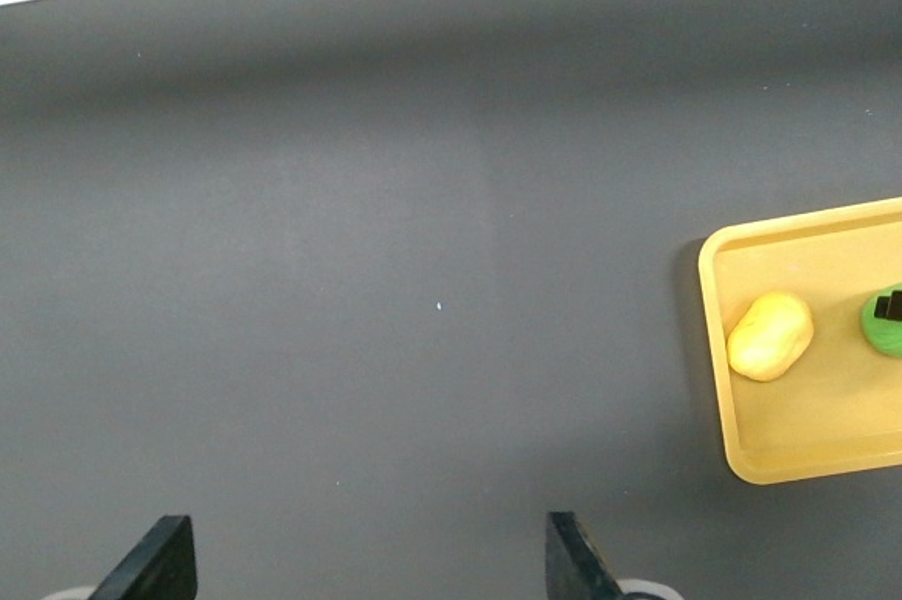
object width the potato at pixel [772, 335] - 6.2 centimetres
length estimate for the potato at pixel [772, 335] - 9.1 centimetres
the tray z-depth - 62.0 centimetres
